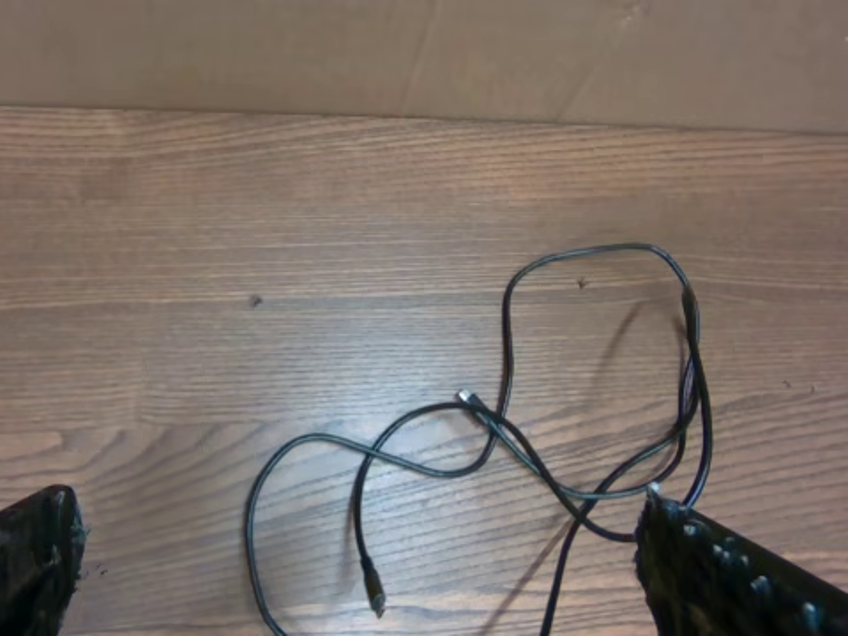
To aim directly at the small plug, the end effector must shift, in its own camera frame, down.
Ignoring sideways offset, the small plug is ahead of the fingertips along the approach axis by 19.2cm.
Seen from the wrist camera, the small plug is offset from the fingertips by 0.3cm right.
